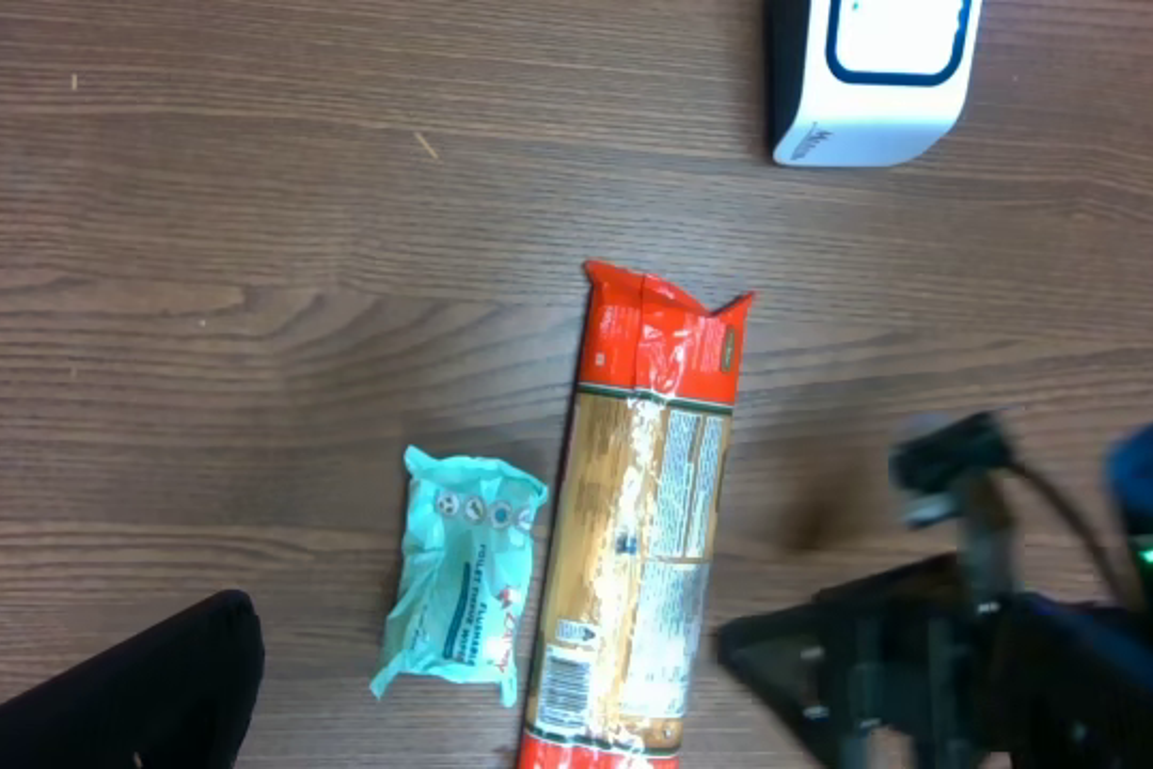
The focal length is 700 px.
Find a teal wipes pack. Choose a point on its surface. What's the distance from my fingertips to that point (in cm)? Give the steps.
Where the fingertips would meet: at (611, 632), depth ≈ 9.5 cm
Teal wipes pack: at (475, 500), depth ≈ 35.5 cm
Ahead = object depth - fingertip depth = 35.5 - 9.5 = 26.0 cm
Right of the fingertips ≈ -7.3 cm
Down from the fingertips ≈ 2.5 cm
Distance = √(ahead² + right² + down²) = √(26.0² + (-7.3)² + 2.5²) = 27.1 cm
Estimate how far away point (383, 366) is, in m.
0.367
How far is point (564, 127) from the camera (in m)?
0.382
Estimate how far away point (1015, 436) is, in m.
0.424
